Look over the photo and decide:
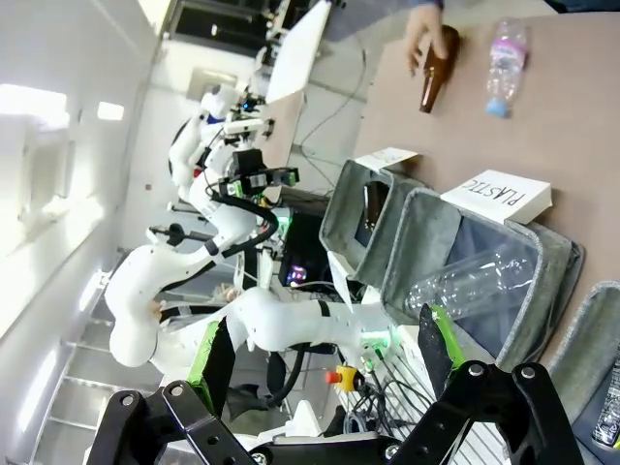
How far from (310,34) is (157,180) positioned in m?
3.923

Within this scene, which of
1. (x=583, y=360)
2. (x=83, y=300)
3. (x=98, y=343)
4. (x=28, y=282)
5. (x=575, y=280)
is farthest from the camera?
(x=83, y=300)

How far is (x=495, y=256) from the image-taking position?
18.41 inches

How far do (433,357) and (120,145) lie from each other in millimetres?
4827

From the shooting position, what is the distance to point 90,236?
3510 mm

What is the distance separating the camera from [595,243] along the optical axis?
32.3 centimetres

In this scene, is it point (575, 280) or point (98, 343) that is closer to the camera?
point (575, 280)

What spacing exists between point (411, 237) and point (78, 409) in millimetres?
3022

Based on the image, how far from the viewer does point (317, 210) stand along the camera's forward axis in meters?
2.027

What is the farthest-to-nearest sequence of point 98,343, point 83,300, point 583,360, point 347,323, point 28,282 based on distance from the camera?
point 83,300 > point 98,343 > point 28,282 > point 347,323 > point 583,360

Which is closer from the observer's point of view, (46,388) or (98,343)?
(46,388)

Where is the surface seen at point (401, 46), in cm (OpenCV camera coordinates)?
(24.3, -51.0, 82.3)

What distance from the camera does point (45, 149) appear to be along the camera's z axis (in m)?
2.100

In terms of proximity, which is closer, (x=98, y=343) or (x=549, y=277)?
(x=549, y=277)

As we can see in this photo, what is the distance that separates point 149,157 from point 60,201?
8.090 ft

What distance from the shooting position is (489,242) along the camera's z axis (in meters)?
0.489

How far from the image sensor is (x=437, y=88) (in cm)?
63.0

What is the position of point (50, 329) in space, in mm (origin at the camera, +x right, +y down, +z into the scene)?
(-2359, 829, 2523)

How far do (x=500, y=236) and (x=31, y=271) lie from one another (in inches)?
113.65

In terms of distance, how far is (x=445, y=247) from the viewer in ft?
1.882

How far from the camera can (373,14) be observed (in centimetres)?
292.5

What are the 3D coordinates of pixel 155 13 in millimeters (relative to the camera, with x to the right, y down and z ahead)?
(-2272, -3317, 4085)

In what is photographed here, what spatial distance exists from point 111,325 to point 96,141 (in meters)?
1.998
